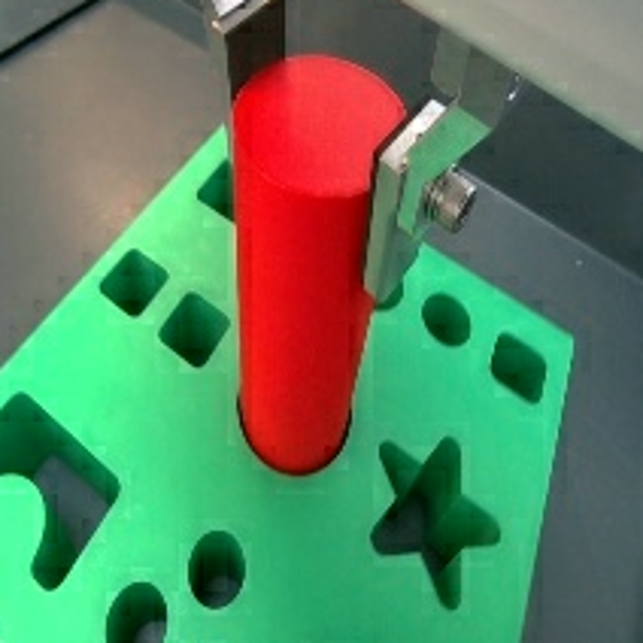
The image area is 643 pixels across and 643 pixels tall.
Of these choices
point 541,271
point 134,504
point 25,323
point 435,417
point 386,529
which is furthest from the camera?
point 541,271

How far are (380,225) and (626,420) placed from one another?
263mm

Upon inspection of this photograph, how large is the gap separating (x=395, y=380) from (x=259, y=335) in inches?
3.79

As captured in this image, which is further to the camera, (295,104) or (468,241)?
(468,241)

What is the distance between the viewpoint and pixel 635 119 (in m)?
0.066

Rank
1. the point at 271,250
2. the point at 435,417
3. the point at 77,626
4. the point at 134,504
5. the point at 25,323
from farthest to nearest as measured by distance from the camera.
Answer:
the point at 25,323, the point at 435,417, the point at 134,504, the point at 77,626, the point at 271,250

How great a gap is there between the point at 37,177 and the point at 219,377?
220mm

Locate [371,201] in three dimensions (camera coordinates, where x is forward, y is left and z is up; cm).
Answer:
(12.0, -1.3, 2.3)

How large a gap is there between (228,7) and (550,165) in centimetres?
31.8

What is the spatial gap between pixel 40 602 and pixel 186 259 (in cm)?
13.3

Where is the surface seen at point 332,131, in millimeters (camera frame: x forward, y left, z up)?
(126, -3, 38)

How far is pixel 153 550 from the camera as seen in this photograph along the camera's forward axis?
181 mm

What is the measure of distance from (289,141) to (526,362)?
190 mm

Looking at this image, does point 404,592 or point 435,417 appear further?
point 435,417

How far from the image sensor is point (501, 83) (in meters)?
0.091

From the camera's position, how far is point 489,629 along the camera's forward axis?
18.8cm

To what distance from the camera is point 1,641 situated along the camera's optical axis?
16.0 cm

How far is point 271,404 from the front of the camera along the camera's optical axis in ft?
0.582

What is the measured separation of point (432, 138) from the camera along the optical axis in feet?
0.345

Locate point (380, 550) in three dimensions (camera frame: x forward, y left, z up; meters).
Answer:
(0.248, -0.030, -0.088)

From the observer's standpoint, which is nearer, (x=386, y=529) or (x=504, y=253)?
(x=386, y=529)

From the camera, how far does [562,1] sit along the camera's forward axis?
6.4 centimetres

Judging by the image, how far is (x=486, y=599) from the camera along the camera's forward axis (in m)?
0.193
